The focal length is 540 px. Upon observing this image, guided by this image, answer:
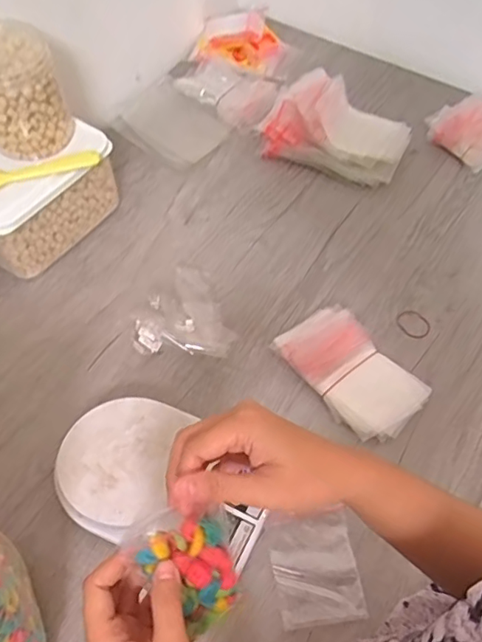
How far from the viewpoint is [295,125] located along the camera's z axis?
82.8 centimetres

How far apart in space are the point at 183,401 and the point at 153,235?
258 mm

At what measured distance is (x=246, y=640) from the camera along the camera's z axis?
448mm

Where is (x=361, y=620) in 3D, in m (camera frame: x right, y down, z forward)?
(0.113, 0.282, 0.457)

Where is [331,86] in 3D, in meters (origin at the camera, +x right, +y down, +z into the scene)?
(0.129, -0.307, 0.839)

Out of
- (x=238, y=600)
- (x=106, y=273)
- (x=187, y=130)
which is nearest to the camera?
(x=238, y=600)

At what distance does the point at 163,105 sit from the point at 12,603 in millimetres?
743

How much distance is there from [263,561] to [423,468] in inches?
8.05

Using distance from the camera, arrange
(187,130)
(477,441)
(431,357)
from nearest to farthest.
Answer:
(477,441) → (431,357) → (187,130)

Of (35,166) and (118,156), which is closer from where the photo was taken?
(35,166)

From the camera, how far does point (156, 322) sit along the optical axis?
0.639 m

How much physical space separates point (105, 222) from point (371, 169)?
37.4 centimetres

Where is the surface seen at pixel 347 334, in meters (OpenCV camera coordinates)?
(0.126, 0.022, 0.644)

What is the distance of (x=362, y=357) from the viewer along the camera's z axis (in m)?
0.631

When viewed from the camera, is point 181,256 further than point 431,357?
Yes

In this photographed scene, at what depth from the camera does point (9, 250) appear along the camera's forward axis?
2.233 feet

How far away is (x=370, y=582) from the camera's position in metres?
0.480

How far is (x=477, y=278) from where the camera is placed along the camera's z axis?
729 mm

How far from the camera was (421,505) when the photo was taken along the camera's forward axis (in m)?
0.325

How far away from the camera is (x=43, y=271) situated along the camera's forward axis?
0.726m

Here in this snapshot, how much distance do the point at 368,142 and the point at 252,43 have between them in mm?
273

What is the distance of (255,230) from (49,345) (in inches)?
12.16

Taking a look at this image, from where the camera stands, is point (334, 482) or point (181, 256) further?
point (181, 256)
